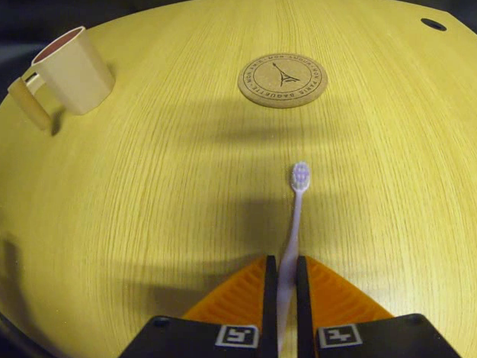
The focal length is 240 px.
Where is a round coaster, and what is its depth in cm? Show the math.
Pixel: (283, 79)
Edge pixels: (238, 80), (327, 80)
Size in the image = 327 - 238 = 89 px
True size ≈ 9.8 cm
Distance from the camera = focal length · true size / size in the image = 240 · 9.8 / 89 = 26.4 cm
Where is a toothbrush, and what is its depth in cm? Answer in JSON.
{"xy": [300, 171], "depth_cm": 18.8}
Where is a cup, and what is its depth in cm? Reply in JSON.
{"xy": [87, 91], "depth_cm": 22.4}
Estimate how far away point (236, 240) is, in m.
0.165
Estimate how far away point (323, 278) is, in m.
0.116
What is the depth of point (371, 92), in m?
0.241
